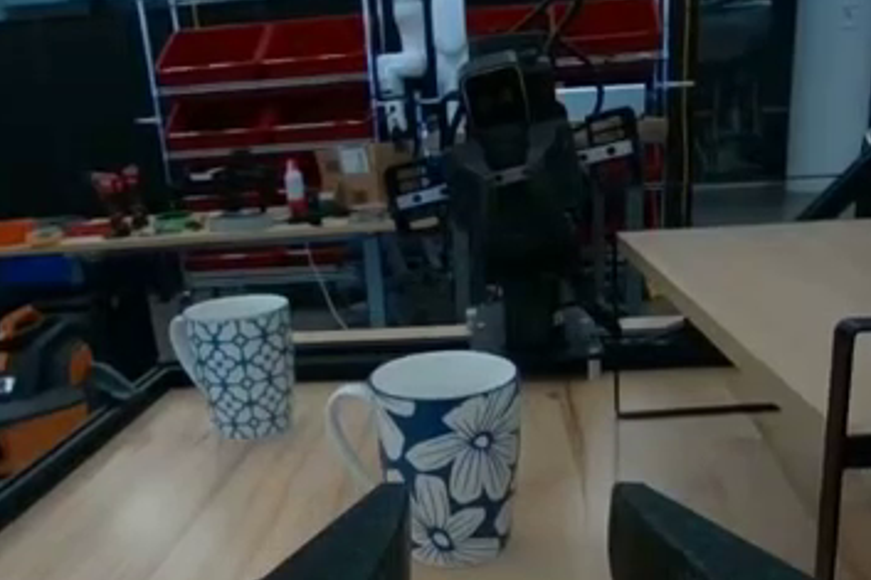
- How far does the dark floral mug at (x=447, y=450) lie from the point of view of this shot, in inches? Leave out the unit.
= 16.6
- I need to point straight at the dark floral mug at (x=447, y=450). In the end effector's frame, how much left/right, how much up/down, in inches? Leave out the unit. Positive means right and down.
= -0.5, 4.7
